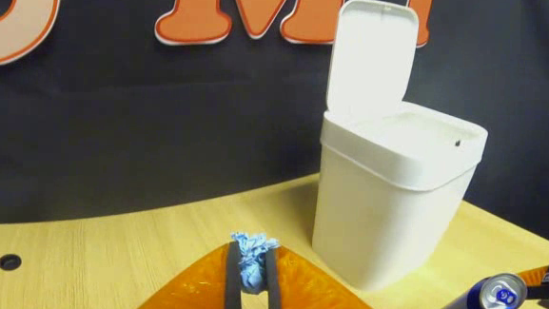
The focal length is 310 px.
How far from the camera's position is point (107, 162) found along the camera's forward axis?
45.2 centimetres

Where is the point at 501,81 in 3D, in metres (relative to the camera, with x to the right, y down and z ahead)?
(0.859, -0.265, 0.873)

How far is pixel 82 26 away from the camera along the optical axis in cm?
30.8

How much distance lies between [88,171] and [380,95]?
1.705 feet

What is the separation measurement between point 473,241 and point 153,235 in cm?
66.4

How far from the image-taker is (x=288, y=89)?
0.547 metres

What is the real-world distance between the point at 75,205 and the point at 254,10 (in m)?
0.501

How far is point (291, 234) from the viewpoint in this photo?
565mm

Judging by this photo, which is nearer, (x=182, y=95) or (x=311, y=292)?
(x=311, y=292)

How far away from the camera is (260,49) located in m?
0.467

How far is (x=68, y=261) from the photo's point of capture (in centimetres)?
40.7

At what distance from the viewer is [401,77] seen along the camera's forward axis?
0.500m

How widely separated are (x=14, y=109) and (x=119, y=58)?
18.8 cm

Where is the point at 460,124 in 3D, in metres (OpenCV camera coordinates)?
(0.300, -0.044, 0.424)

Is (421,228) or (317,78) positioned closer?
(421,228)

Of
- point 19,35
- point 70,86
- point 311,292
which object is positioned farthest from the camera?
point 70,86

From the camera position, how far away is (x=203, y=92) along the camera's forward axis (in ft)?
1.524

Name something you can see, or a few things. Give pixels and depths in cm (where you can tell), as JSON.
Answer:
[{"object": "table", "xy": [70, 269], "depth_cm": 39.5}, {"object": "bin", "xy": [389, 202], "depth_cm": 34.3}, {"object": "paper", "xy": [251, 255]}]
